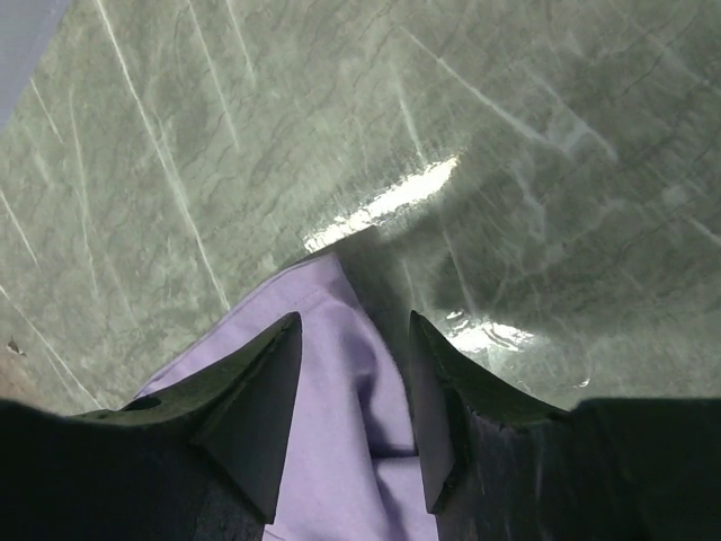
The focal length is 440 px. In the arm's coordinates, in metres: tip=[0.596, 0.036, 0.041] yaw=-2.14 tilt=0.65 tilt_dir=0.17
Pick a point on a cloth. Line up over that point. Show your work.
Cloth: pixel (352, 485)
Where the gripper would land: (380, 298)
Error right in the image ≈ -0.008 m
Error up in the image ≈ -0.091 m
Image right, in the arm's axes = (cos(yaw), sin(yaw)) = (cos(-2.14), sin(-2.14)) = (-0.539, -0.842)
Image up, in the arm's axes = (-sin(yaw), cos(yaw)) = (0.842, -0.539)
Move = error right × image right + error up × image up = -0.008 × (-0.539, -0.842) + (-0.091) × (0.842, -0.539) = (-0.072, 0.056) m
Target = tip + move = (0.596, 0.036) + (-0.072, 0.056) = (0.524, 0.092) m
Length of the move = √((-0.072)² + 0.056²) = 0.091 m
Already lined up (within 0.02 m)? 0.091 ≥ 0.02, so no
